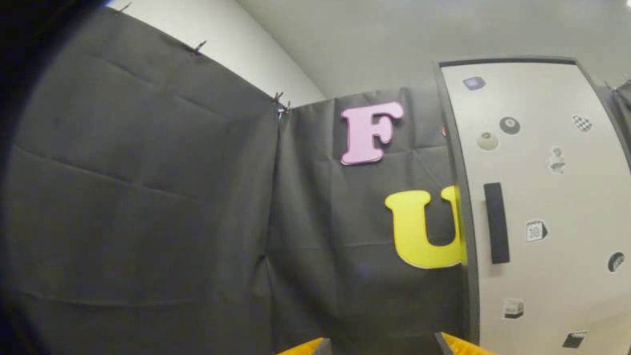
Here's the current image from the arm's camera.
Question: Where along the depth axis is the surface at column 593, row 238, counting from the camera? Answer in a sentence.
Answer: The depth at the surface at column 593, row 238 is 8.7 inches.

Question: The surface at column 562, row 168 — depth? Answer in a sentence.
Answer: Seen from the camera, the surface at column 562, row 168 lies at a depth of 11.4 inches.

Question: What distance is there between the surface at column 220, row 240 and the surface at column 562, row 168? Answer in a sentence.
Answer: The distance separating the surface at column 220, row 240 and the surface at column 562, row 168 is roughly 38.7 inches.

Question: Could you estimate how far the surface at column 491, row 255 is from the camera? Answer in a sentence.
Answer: In camera coordinates, the surface at column 491, row 255 has a depth of 11.9 inches.

